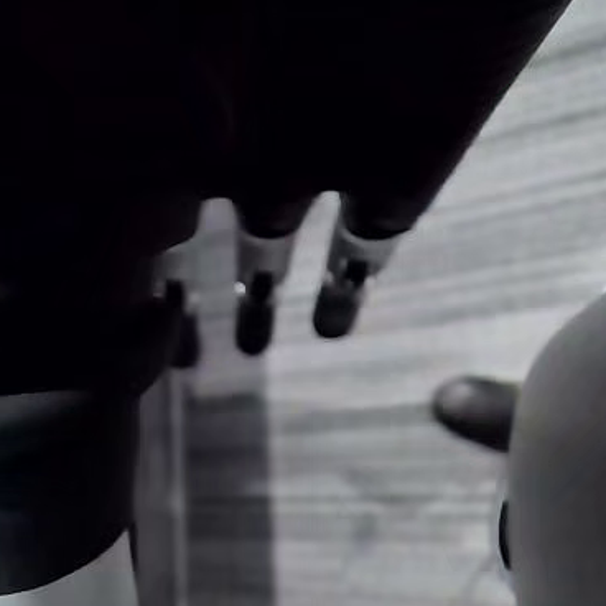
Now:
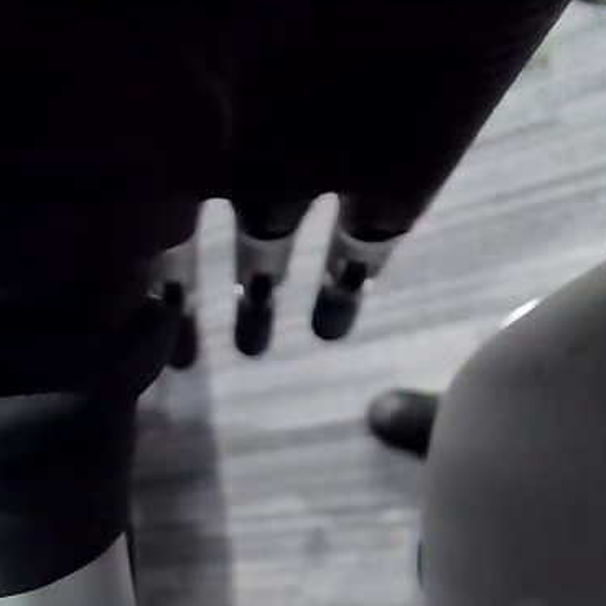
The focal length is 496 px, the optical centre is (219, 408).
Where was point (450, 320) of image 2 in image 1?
[532, 305]
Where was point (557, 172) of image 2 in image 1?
out of view
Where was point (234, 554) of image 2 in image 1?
[279, 533]
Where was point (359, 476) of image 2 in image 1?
[418, 464]
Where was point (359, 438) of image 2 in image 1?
[421, 425]
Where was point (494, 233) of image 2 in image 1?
[591, 212]
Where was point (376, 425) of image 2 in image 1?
[441, 412]
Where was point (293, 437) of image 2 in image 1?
[350, 419]
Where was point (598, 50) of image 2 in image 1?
out of view
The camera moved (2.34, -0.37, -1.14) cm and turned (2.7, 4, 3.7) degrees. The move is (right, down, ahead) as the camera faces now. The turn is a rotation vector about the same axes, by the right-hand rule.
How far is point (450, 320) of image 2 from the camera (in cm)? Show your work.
In image 1: (532, 305)
Lens distortion: small
With the camera's turn undone = (532, 305) rotated by (-2.7, -4, -3.7) degrees = (477, 315)
Disparity in x = 477 - 450 = 27 px
Pixels from centre = 477 - 219 = 258 px
Depth = (focal length · move right - pixels from centre · move ahead) / disparity = (496 · 2.34 - 258 · (-1.14)) / 27 = (1160.64 - (-294.12)) / 27 = 1454.76 / 27 = 53.9 cm
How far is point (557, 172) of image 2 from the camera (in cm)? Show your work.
In image 1: out of view, so can't triangulate
Estimated depth ≈ 51.0 cm
